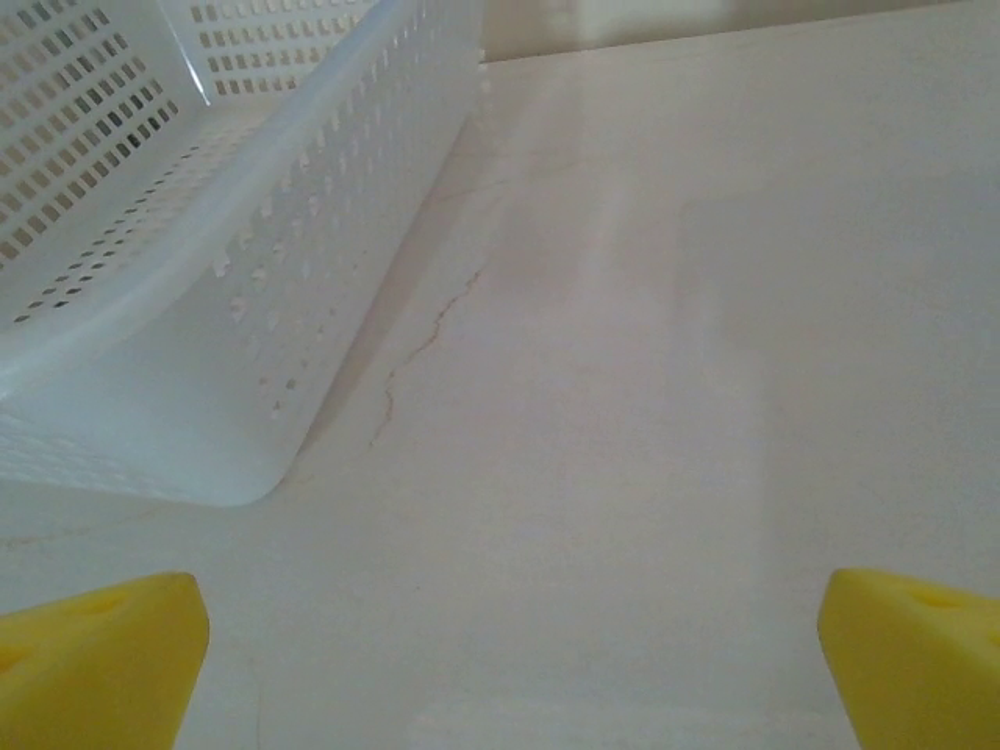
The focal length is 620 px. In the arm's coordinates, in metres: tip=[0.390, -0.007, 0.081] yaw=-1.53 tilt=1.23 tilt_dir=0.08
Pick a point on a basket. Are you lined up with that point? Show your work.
Basket: pixel (158, 391)
Going straight down, the gripper lands at: (551, 724)
Error right in the image ≈ -0.074 m
Error up in the image ≈ 0.048 m
Image right, in the arm's axes = (cos(yaw), sin(yaw)) = (cos(-1.53), sin(-1.53)) = (0.041, -0.999)
Image up, in the arm's axes = (-sin(yaw), cos(yaw)) = (0.999, 0.041)
Move = error right × image right + error up × image up = -0.074 × (0.041, -0.999) + 0.048 × (0.999, 0.041) = (0.045, 0.076) m
New position = tip + move = (0.390, -0.007) + (0.045, 0.076) = (0.435, 0.069) m
Length of the move = √(0.045² + 0.076²) = 0.088 m
Lined up (within 0.02 m)? 0.088 ≥ 0.02, so no
